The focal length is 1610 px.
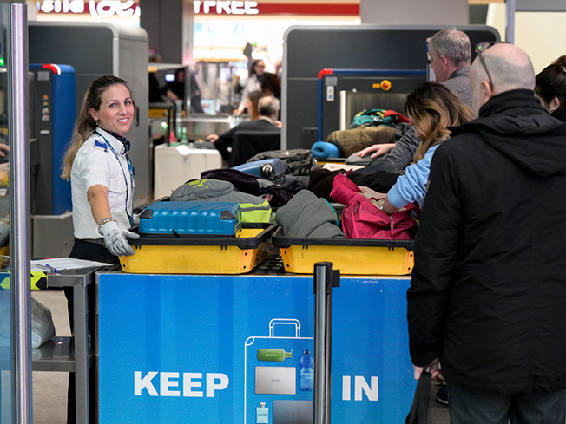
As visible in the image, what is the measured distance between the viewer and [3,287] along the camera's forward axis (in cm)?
448

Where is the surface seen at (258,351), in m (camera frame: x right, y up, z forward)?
(-0.08, -0.46, 5.25)

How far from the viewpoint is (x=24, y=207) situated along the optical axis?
14.3 feet

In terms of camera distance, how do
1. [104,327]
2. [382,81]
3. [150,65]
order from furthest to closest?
[150,65] → [382,81] → [104,327]

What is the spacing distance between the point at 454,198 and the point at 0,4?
131 cm

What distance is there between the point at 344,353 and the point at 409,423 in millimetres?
1079

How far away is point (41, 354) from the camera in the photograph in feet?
17.5

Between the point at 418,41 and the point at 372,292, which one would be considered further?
the point at 418,41

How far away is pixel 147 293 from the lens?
5.28 metres

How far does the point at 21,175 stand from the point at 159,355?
1.21 metres

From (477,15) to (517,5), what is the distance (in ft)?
90.1

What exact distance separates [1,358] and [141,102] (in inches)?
440

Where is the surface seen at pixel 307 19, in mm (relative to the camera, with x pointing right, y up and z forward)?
(618, 4813, 40184)

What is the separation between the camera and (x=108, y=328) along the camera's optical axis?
5.31 meters

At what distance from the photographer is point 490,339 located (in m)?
3.82

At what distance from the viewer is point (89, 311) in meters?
5.36

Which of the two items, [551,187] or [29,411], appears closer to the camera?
[551,187]

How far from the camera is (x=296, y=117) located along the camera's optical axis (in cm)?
1384

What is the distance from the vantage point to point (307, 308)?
5226mm

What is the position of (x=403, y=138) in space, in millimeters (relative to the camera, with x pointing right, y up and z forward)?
(579, 356, 7750)

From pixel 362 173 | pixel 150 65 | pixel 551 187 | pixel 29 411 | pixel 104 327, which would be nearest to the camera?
pixel 551 187

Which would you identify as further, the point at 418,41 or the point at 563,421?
the point at 418,41

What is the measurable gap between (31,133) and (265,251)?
792 cm
